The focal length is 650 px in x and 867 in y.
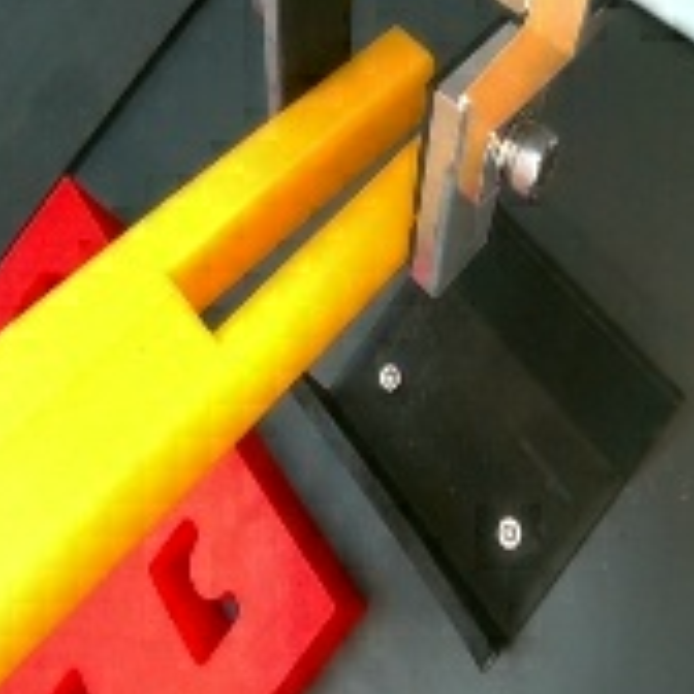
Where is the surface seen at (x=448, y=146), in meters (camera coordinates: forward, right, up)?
(0.118, 0.018, 0.027)

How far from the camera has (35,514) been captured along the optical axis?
0.097 meters

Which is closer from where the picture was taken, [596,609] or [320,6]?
[320,6]

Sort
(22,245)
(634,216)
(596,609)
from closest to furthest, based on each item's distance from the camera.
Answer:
1. (596,609)
2. (634,216)
3. (22,245)

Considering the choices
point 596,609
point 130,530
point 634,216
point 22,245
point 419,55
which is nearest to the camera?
point 130,530

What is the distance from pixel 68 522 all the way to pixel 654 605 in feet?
0.816

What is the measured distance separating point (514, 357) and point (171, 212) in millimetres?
207

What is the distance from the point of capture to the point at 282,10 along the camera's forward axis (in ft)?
0.445

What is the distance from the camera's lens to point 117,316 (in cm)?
11.7

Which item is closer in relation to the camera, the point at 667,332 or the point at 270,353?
the point at 270,353

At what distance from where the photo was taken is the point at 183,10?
40.3 cm

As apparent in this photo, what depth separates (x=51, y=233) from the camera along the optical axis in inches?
13.48

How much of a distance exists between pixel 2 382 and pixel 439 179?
0.270 ft

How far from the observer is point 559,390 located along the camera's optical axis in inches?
11.30

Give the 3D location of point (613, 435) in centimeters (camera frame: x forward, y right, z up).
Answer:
(27.3, 11.1, -2.8)

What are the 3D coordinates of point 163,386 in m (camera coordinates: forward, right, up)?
(0.115, -0.033, -0.005)

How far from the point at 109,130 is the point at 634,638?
0.363m

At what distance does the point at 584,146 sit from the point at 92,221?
25.3cm

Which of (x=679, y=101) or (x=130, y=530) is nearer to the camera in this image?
(x=130, y=530)

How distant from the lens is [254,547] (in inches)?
10.79

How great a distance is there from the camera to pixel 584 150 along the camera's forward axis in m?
0.316

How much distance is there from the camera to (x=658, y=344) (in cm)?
29.0

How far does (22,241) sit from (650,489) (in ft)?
1.073
